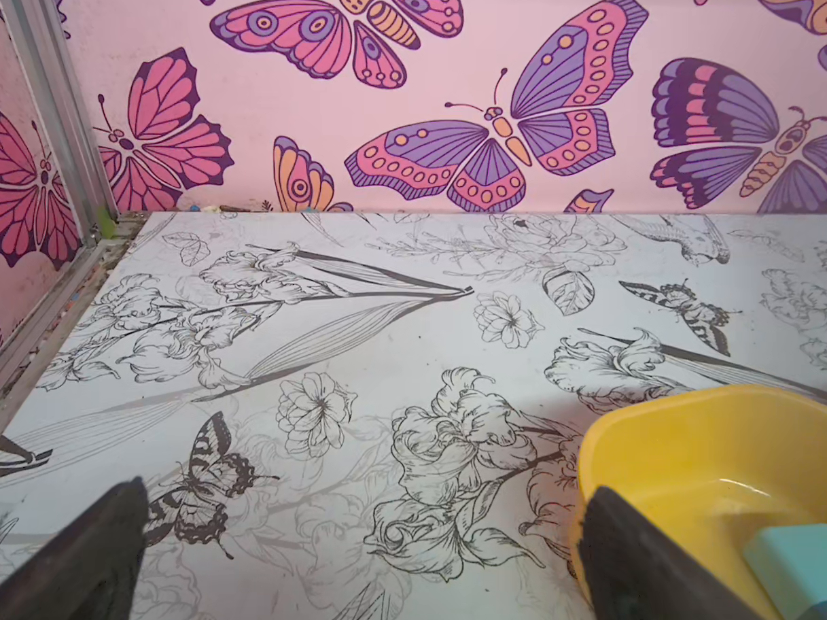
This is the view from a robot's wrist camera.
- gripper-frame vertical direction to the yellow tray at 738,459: down
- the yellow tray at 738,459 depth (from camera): 26.5 cm
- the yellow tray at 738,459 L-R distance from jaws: right by 21.1 cm
